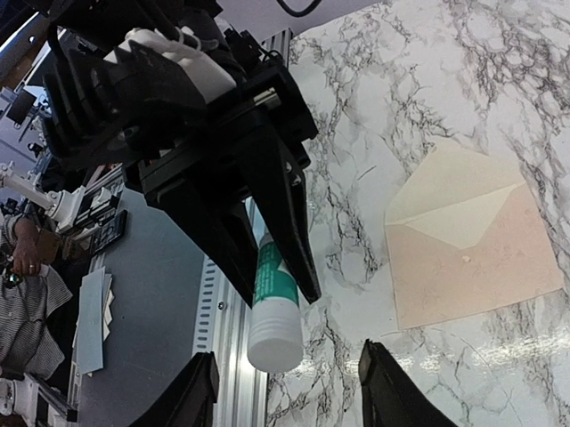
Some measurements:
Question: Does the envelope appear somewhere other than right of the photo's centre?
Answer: no

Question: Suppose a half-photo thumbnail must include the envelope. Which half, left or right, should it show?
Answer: right

